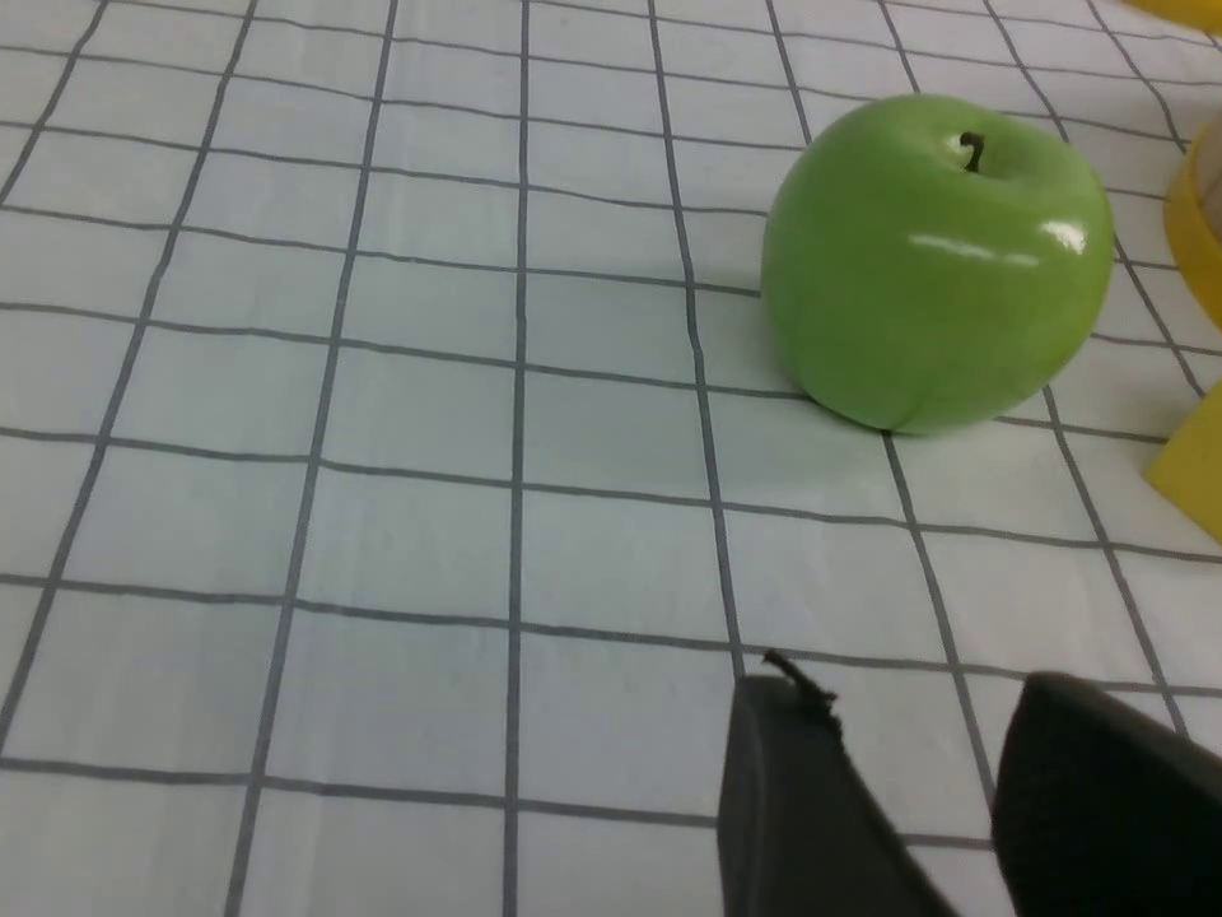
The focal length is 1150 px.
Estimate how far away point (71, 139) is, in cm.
34.0
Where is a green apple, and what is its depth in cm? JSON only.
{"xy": [942, 224], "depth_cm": 25.0}
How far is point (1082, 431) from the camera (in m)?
0.309
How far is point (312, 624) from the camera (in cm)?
24.0
